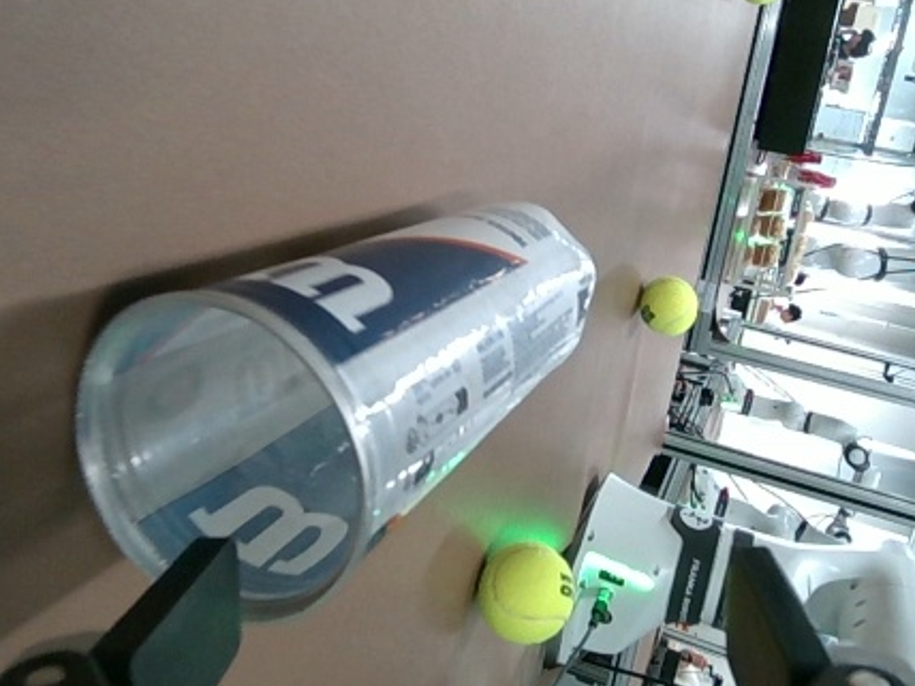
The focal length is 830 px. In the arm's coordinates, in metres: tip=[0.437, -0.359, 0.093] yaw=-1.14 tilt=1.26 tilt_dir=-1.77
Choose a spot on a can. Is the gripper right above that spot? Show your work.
Can: pixel (340, 396)
Going straight down, the gripper lands at: (112, 460)
Offset right in the image ≈ 0.023 m
Offset up in the image ≈ 0.017 m
Image right, in the arm's axes = (cos(yaw), sin(yaw)) = (cos(-1.14), sin(-1.14)) = (0.418, -0.909)
Image up, in the arm's axes = (-sin(yaw), cos(yaw)) = (0.909, 0.418)
Move = offset right × image right + offset up × image up = 0.023 × (0.418, -0.909) + 0.017 × (0.909, 0.418) = (0.025, -0.014) m
New position = tip + move = (0.437, -0.359) + (0.025, -0.014) = (0.462, -0.373) m
Distance to move = √(0.025² + (-0.014)²) = 0.029 m
Lined up (within 0.02 m)? 0.029 ≥ 0.02, so no
